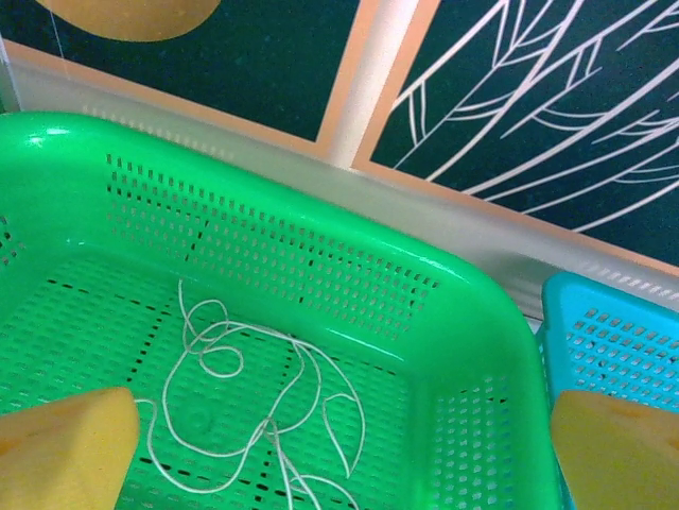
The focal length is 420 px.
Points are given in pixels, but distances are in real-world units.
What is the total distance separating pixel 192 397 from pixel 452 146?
0.804ft

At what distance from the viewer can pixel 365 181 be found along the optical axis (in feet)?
1.057

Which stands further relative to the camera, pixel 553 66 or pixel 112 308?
pixel 112 308

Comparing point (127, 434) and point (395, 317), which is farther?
point (395, 317)

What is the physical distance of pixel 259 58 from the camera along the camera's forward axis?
26.5 cm

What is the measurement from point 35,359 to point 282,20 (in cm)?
25.8

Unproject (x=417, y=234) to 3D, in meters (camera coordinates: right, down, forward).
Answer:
(0.067, -0.019, 0.352)

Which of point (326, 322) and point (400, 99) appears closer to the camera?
point (400, 99)

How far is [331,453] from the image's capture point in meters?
0.277

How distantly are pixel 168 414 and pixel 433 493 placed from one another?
0.571ft

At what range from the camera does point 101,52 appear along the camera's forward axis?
0.275 metres

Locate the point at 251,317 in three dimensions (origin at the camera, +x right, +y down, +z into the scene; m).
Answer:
(-0.065, 0.046, 0.320)

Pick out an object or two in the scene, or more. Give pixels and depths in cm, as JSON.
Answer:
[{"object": "green basket", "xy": [318, 250], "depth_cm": 29.6}]

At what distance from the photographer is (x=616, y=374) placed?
0.349 meters

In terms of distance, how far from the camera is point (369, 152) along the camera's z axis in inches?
12.02

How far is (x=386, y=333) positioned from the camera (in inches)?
12.71

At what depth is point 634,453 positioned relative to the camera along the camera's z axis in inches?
2.76

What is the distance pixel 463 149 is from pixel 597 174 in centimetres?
9.7
